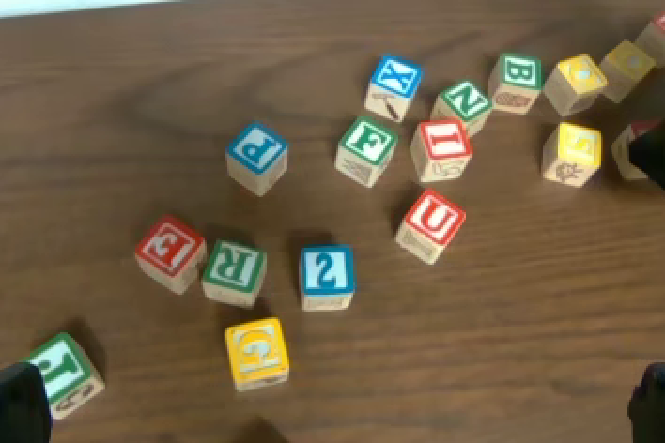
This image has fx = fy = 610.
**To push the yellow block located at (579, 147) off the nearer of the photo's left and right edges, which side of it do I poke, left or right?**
left

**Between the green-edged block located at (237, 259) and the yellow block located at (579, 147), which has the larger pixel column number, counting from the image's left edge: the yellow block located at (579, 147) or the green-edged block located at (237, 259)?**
the yellow block

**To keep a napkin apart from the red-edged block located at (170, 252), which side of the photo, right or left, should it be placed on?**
right

